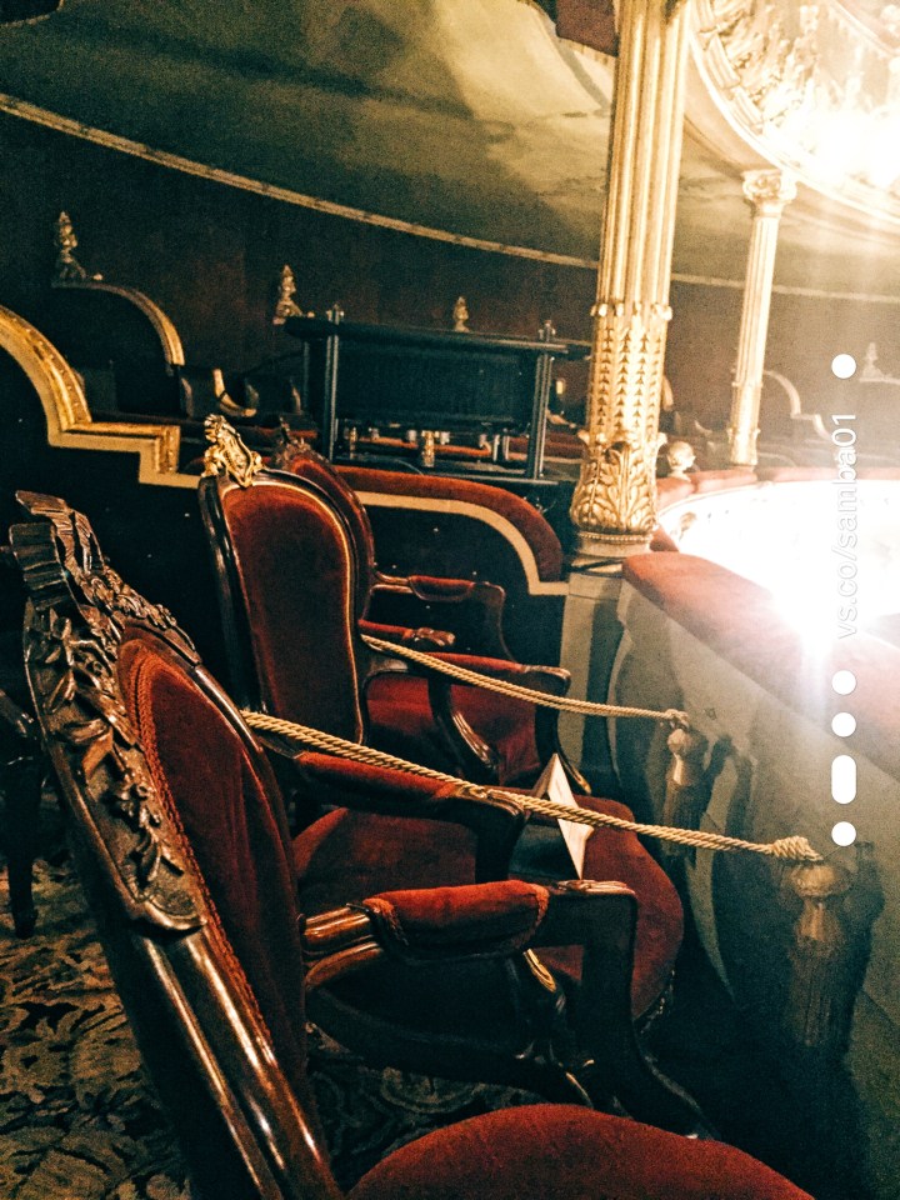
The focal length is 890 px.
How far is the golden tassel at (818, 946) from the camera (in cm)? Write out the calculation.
Opposite edges: (819, 863), (817, 1051)
Actual size ≈ 28.9 cm
Apparent size = √((819 − 817)² + (1051 − 863)²) = 188 px
Distance = focal length × actual size ÷ apparent size = 890 × 28.9 ÷ 188 = 136.8 cm
